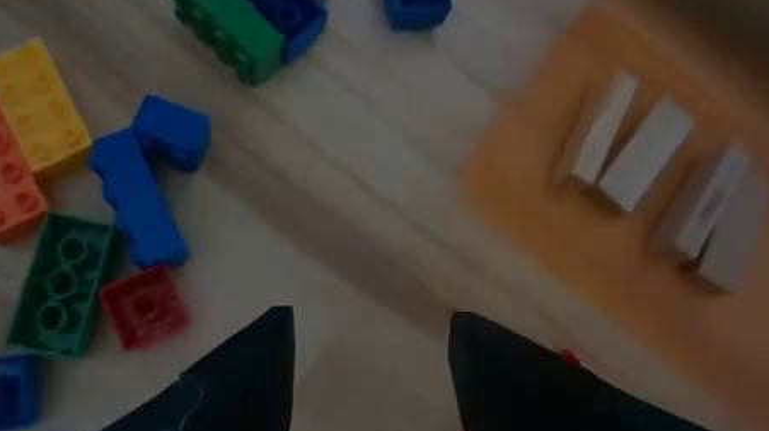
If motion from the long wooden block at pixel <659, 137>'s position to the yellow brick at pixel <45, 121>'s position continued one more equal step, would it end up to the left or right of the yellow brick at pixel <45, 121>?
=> left
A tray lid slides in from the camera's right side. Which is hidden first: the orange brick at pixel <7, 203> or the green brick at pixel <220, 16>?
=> the green brick
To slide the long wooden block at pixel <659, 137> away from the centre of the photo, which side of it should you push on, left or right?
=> left
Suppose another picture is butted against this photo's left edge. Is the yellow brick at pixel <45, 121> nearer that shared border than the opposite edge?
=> yes
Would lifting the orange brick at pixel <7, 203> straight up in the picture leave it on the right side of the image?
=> no
